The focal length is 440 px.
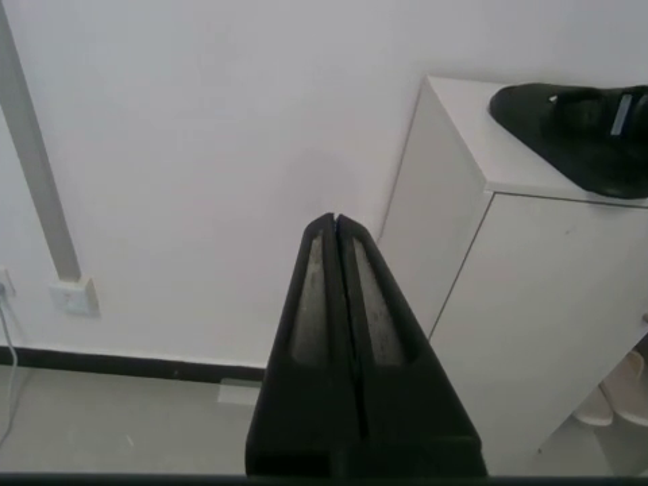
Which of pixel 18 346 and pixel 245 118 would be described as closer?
pixel 245 118

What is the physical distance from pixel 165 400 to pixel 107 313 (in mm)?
224

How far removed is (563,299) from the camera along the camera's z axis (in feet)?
1.37

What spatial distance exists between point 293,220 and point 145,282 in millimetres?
293

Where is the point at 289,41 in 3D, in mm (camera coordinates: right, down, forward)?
(-41, -232, 510)

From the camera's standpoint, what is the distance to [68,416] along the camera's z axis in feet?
2.74

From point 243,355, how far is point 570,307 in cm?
62.3

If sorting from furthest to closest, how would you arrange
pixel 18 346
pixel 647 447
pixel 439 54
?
1. pixel 18 346
2. pixel 647 447
3. pixel 439 54

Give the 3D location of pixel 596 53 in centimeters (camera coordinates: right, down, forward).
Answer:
(31.4, -22.0, 53.3)

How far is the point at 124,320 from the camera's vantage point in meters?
0.81

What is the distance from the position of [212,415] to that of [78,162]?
55.0 centimetres

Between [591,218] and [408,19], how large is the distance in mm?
295

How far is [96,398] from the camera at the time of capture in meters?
0.87

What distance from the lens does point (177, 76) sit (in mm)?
529

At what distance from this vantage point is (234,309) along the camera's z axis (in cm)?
79.5

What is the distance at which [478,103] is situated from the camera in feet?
1.55

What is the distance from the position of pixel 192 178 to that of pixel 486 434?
527 millimetres

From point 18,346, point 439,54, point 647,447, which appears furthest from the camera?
point 18,346

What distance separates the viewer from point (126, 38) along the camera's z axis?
50.1 centimetres

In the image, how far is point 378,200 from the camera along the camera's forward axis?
25.54 inches

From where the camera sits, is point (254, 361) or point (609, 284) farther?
point (254, 361)

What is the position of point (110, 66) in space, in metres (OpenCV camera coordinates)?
(-0.259, -0.212, 0.519)

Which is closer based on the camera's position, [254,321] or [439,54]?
[439,54]
